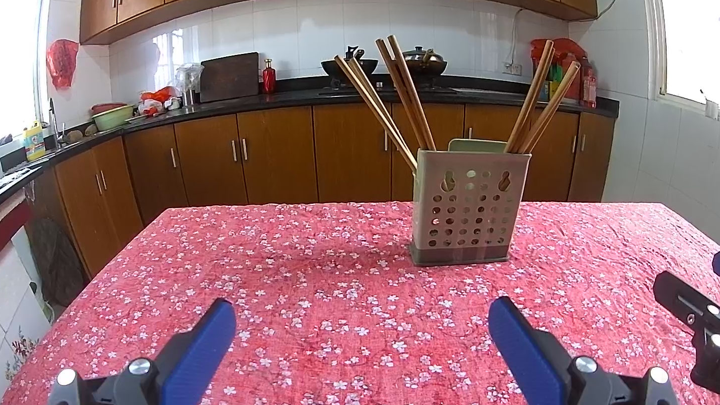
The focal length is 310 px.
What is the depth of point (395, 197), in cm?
162.8
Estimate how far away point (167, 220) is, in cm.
49.3
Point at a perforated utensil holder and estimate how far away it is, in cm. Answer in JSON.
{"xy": [468, 189], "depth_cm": 32.9}
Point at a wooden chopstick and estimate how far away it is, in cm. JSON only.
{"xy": [532, 97], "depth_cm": 26.9}
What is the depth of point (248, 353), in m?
0.246
